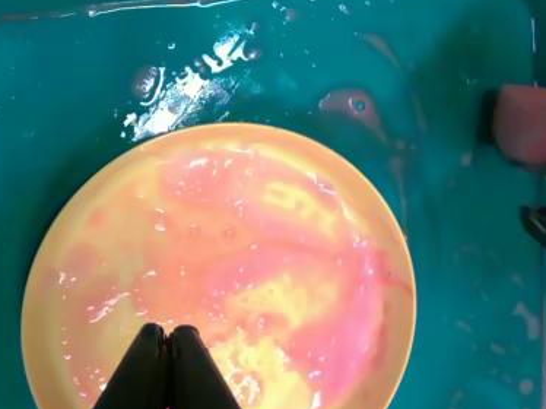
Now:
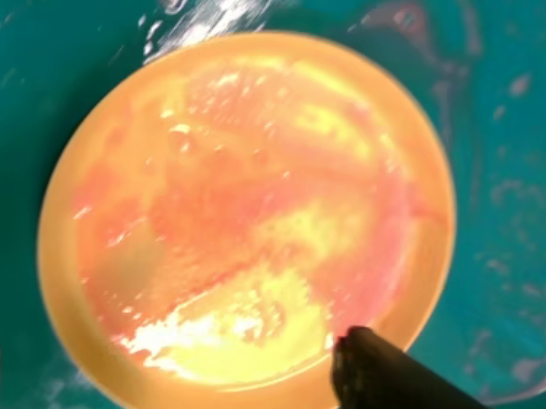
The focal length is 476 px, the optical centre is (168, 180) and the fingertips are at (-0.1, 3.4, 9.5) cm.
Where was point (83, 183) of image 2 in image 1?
[66, 262]
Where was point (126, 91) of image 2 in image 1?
[105, 175]
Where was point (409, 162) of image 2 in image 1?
[370, 234]
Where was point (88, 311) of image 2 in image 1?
[71, 388]
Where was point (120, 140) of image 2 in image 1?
[100, 221]
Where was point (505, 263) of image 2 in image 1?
[471, 324]
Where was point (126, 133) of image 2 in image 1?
[105, 214]
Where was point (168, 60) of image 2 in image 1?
[143, 147]
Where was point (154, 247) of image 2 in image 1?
[134, 321]
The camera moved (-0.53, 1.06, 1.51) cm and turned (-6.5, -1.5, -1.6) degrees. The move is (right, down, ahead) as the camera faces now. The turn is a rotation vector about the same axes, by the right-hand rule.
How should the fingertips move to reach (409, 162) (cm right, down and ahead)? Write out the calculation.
Same point in image 1: (370, 234)
Lens distortion: small
Corrected for the turn = (370, 234) rotated by (6.5, 1.5, 1.6) degrees = (383, 186)
Parallax in x = 383 - 409 = -26 px
Pixels from centre = 383 - 168 = 215 px
Depth = (focal length * move right - pixels from centre * move ahead) / parallax = (476 * (-0.53) - 215 * 1.51) / (-26) = (-252.28 - 324.65) / (-26) = -576.93 / (-26) = 22.2 cm
Right of the camera = (x - centre x) * depth / focal length = (409 - 168) * 22.2 / 476 = 11.2 cm
Down from the camera = (y - centre y) * depth / focal length = (162 - 180) * 22.2 / 476 = -0.8 cm
From the fingertips = (right, down, depth) - fingertips = (11.2, -0.8, 22.2) - (-0.1, 3.4, 9.5) = (11.3, -4.2, 12.7) cm
Between the fingers? no
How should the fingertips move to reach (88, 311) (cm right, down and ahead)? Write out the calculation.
Same point in image 1: (71, 388)
Lens distortion: small, but the shift is too small to rely on once the turn is undone
Depth by eye: about 22.3 cm
Right of the camera = (x - centre x) * depth / focal length = (88 - 168) * 22.3 / 476 = -3.7 cm
Down from the camera = (y - centre y) * depth / focal length = (311 - 180) * 22.3 / 476 = 6.1 cm
From the fingertips = (right, down, depth) - fingertips = (-3.7, 6.1, 22.3) - (-0.1, 3.4, 9.5) = (-3.6, 2.7, 12.8) cm
Between the fingers? no
